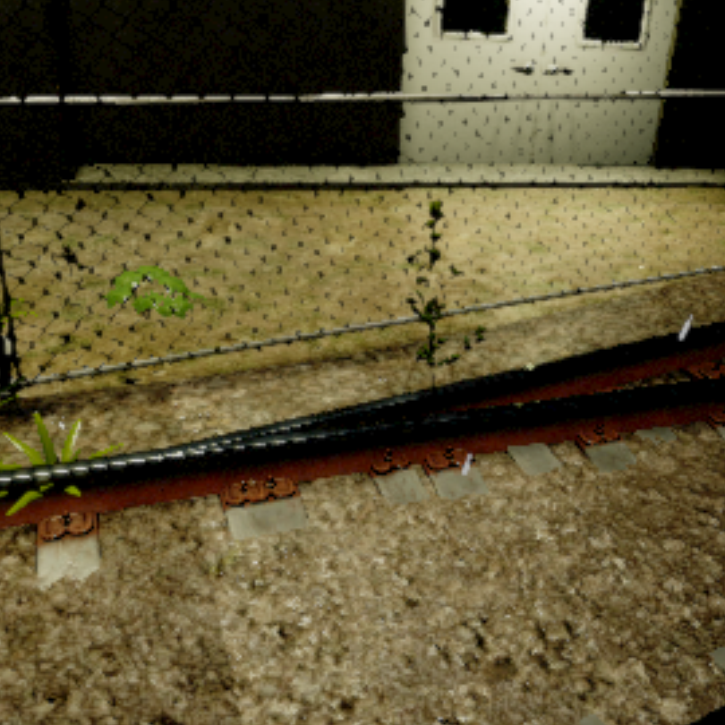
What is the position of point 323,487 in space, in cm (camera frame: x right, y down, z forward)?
(-13, 53, 385)

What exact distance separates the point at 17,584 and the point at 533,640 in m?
1.83

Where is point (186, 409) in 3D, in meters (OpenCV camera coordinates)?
(-0.82, 0.22, 4.53)

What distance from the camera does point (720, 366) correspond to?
4.70 metres

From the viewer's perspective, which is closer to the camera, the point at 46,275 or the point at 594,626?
the point at 594,626

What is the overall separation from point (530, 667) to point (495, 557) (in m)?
0.57

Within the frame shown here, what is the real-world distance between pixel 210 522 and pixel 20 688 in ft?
2.94

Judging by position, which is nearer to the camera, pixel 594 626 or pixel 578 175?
pixel 594 626

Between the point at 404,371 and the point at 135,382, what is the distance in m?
1.45

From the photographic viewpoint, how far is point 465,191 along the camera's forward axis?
852cm

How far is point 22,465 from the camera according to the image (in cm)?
401

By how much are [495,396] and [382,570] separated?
1259 millimetres

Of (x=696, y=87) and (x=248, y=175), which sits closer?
(x=248, y=175)

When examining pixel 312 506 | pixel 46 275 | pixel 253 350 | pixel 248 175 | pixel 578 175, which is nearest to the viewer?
pixel 312 506

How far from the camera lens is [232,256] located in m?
6.75

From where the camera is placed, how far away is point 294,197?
8116mm

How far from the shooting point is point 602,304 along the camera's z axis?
5939 mm

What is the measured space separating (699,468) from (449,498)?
125 centimetres

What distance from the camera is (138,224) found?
24.0 ft

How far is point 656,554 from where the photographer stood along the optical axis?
343 centimetres

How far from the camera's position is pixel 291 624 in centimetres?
316

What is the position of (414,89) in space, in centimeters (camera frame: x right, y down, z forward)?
(57, -277, 865)

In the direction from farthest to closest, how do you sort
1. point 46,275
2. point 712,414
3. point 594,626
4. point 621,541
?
point 46,275 > point 712,414 > point 621,541 > point 594,626
